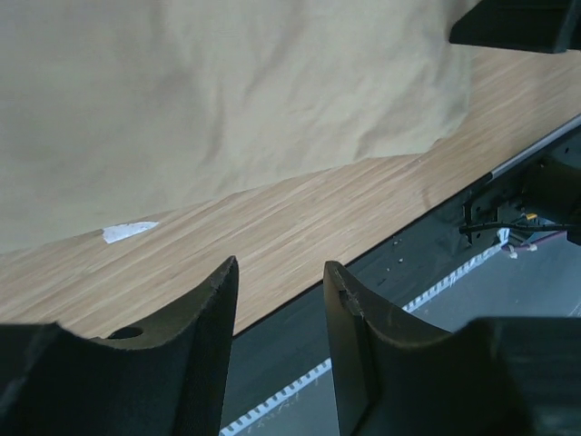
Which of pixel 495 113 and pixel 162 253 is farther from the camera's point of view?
pixel 495 113

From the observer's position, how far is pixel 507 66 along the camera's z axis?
0.328m

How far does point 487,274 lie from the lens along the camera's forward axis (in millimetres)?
476

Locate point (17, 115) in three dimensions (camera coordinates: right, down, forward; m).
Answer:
(-0.146, -0.055, 0.187)

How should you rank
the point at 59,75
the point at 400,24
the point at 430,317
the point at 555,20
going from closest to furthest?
the point at 59,75, the point at 555,20, the point at 400,24, the point at 430,317

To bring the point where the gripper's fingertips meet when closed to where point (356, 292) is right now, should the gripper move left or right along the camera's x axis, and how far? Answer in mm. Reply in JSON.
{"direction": "right", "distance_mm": 22}

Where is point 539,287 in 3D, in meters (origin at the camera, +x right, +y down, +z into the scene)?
(0.399, 0.108, 0.567)

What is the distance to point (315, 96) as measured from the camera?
25.7 cm

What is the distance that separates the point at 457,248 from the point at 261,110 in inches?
11.64

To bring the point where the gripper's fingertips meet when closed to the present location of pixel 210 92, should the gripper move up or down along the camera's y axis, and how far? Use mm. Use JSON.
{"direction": "up", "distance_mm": 99}

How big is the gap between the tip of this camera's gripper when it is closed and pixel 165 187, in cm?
12.8

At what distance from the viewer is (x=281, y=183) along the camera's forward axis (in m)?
0.277

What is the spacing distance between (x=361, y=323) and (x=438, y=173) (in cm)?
30.9

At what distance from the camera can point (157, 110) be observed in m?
0.216

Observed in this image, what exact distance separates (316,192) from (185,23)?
15.3 cm

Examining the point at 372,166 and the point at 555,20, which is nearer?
the point at 555,20

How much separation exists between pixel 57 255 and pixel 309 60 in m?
0.211

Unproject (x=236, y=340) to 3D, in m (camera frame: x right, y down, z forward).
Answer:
(-0.051, 0.111, 0.330)

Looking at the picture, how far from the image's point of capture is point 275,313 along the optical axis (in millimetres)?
337

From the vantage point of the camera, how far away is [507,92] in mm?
343

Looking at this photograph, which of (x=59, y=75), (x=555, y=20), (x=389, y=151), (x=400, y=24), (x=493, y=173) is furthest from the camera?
(x=493, y=173)

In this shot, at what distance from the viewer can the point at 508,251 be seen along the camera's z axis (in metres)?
0.471

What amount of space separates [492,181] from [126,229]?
0.369 metres

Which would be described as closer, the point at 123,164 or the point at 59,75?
the point at 59,75

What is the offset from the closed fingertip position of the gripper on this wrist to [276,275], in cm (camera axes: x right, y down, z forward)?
(-1.0, 3.1, 16.8)

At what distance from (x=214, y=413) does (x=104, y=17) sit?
198mm

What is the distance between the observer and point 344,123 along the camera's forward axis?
0.278 meters
